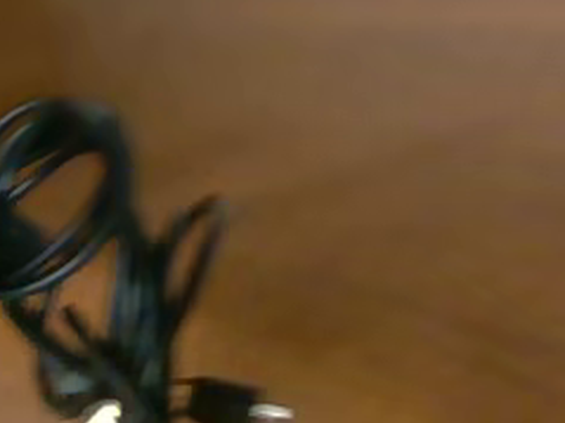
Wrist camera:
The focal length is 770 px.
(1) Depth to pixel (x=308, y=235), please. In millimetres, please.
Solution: 496 millimetres
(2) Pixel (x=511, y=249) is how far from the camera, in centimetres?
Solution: 44.2 centimetres
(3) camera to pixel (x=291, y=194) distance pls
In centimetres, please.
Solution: 52.5 centimetres
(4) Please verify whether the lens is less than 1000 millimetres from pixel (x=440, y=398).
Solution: Yes
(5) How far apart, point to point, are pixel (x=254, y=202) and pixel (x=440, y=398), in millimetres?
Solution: 193 millimetres
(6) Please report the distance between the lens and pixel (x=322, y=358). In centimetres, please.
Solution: 43.3 centimetres
